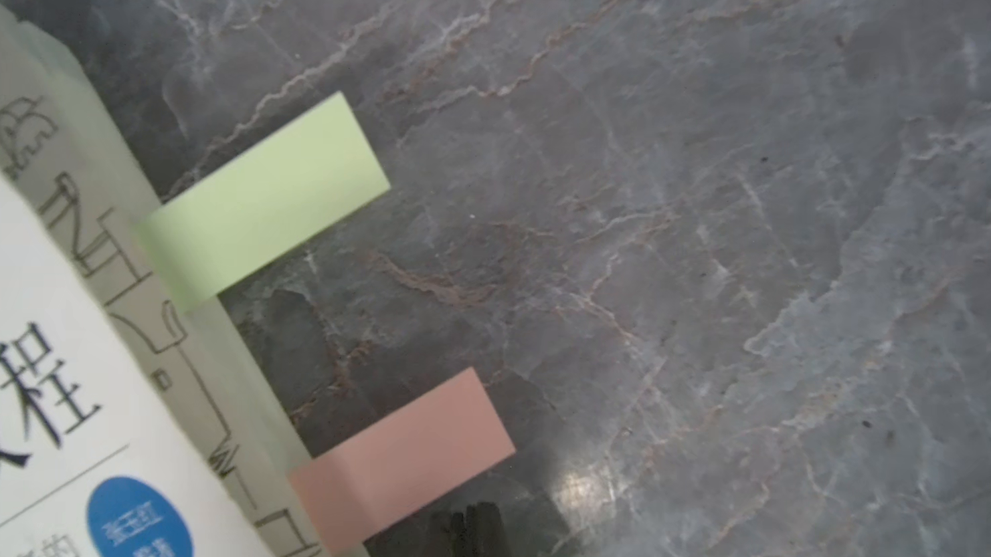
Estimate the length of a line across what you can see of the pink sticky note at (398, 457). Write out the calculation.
Physical size ≈ 2.0 cm
Edges: (378, 422), (427, 505)
Size in the image = √((427 - 378)² + (505 - 422)²) = 96 px
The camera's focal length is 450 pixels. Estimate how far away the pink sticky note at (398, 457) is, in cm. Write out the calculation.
Distance from the camera = focal length × physical size / size in the image = 450 × 2.0 / 96 = 9.4 cm
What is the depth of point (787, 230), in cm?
11.1
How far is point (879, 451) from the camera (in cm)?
11.4
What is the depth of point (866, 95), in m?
0.110
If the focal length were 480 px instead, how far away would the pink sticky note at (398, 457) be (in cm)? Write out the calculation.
Distance from the camera = focal length × physical size / size in the image = 480 × 2.0 / 96 = 10.0 cm
